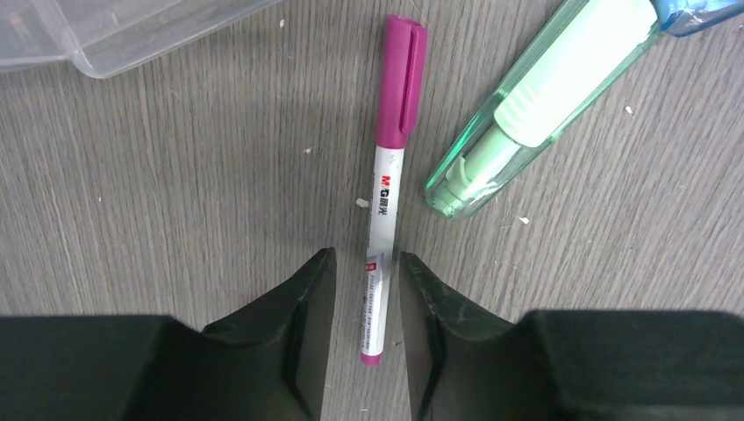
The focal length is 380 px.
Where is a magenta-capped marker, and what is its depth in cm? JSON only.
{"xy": [404, 32], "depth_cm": 11.6}
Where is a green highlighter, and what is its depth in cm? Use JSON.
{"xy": [597, 34], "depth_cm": 10.5}
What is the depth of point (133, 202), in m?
0.168
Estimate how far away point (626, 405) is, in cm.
3.0
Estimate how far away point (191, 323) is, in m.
0.190
